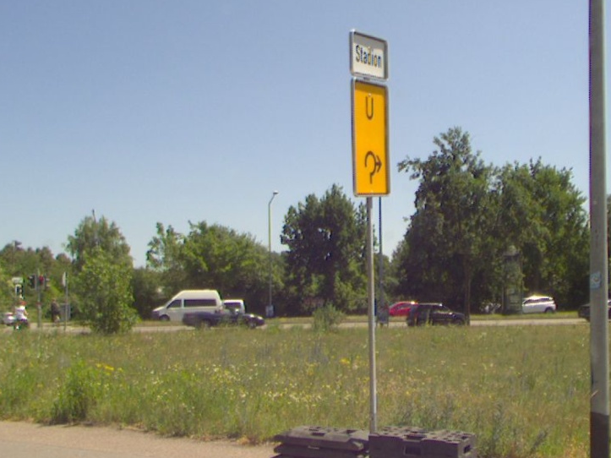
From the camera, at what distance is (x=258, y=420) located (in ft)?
28.2

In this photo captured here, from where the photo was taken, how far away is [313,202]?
69432 millimetres

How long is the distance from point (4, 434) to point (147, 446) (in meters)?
1.98

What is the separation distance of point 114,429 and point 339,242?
60.3 metres

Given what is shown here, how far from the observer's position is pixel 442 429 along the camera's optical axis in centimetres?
735

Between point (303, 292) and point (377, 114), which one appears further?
point (303, 292)

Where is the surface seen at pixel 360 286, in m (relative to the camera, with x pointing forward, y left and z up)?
(79.00, -5.29, -5.34)

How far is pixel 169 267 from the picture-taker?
230 feet

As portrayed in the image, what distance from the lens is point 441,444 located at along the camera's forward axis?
6.37m

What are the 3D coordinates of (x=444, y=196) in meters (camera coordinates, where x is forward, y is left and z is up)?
(45.36, -7.61, 1.65)

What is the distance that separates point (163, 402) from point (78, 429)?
3.25ft

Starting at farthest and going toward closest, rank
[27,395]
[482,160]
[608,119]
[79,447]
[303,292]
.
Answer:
[303,292] → [482,160] → [27,395] → [79,447] → [608,119]

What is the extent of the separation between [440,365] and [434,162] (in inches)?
1115

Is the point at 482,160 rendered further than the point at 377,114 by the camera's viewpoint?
Yes

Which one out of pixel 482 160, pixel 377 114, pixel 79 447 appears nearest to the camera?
pixel 377 114

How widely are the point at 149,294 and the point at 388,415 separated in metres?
66.0

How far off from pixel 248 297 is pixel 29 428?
6525 centimetres

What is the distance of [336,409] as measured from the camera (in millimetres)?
9218

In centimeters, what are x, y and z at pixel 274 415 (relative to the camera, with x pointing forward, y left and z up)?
(877, 34, -192)

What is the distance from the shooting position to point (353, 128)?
21.9 feet

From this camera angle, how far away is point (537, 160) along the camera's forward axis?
74247 millimetres

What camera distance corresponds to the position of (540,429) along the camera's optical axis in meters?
8.47
